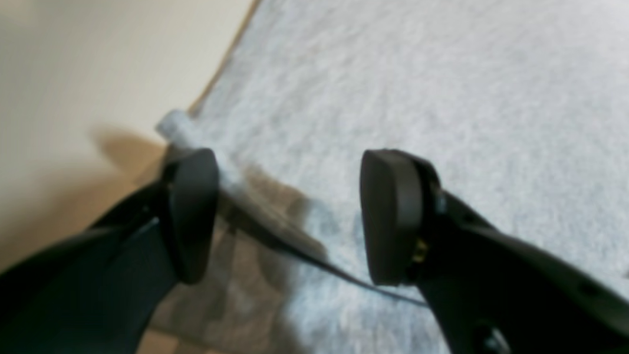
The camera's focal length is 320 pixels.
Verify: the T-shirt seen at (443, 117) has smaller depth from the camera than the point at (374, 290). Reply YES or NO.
NO
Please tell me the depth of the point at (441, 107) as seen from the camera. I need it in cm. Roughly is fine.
20 centimeters
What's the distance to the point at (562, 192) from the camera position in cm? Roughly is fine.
18 centimeters
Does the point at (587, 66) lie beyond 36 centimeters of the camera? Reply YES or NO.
NO
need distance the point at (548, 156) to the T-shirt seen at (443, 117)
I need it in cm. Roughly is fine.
6 centimeters
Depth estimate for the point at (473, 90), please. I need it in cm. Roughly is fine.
21 centimeters
